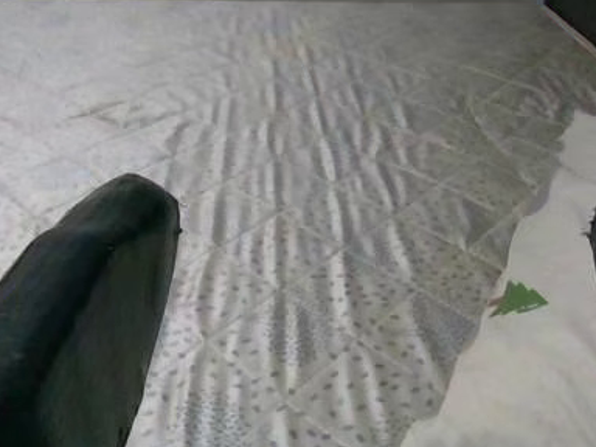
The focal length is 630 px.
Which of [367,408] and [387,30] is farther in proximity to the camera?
[387,30]

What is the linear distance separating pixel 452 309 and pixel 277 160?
12.62 inches

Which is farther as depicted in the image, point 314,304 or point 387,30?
point 387,30

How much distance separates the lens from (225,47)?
1.125 m

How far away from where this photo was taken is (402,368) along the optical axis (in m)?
0.562

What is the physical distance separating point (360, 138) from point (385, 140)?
35mm

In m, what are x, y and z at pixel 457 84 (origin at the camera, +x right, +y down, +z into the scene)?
(0.264, -0.230, 1.020)

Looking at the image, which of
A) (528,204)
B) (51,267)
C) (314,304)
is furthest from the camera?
(528,204)

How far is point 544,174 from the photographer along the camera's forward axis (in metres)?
0.812

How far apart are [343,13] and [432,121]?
1.532 feet

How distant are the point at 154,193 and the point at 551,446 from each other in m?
0.376

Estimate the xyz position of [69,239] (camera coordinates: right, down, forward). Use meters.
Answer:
(-0.027, 0.002, 0.076)

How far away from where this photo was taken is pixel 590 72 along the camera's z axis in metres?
1.065

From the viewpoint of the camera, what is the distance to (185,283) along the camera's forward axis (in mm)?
646

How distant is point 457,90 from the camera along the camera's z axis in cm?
99.9

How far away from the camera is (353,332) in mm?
595

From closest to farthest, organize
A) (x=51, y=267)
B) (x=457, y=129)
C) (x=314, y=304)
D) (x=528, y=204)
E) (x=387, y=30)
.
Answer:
(x=51, y=267)
(x=314, y=304)
(x=528, y=204)
(x=457, y=129)
(x=387, y=30)

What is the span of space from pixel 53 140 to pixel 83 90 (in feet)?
0.476

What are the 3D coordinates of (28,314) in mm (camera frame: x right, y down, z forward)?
(-27, 9, 65)

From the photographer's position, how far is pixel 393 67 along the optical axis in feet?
3.496

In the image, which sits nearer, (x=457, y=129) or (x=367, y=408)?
(x=367, y=408)

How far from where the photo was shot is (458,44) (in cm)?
115.1
